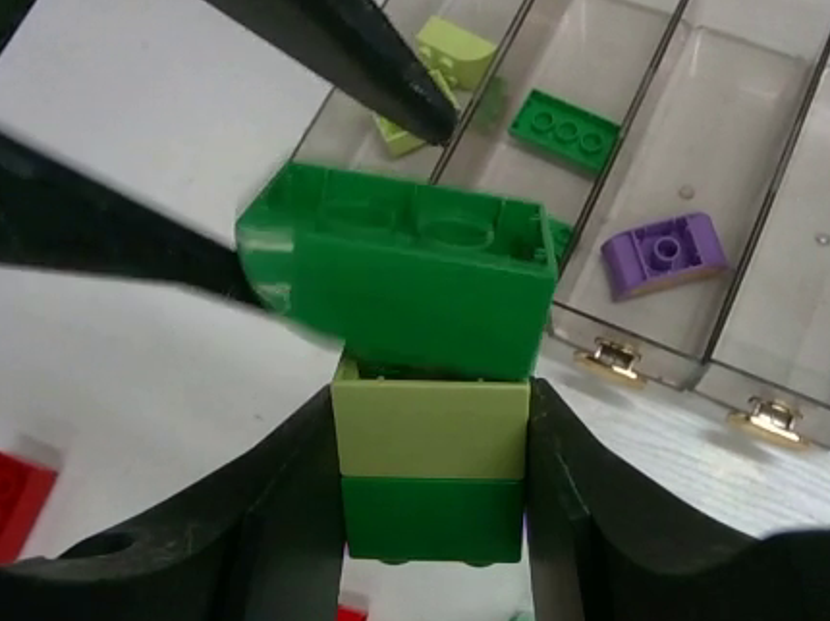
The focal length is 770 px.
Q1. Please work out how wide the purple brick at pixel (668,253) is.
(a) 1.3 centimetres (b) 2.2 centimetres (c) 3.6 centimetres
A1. c

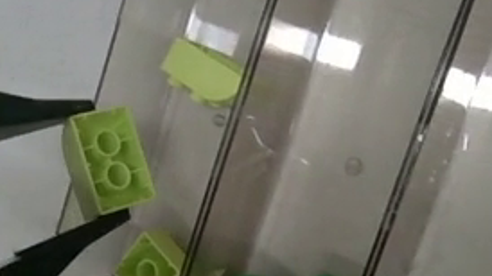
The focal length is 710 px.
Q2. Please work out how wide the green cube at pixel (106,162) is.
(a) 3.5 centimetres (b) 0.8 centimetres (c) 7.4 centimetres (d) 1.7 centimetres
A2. a

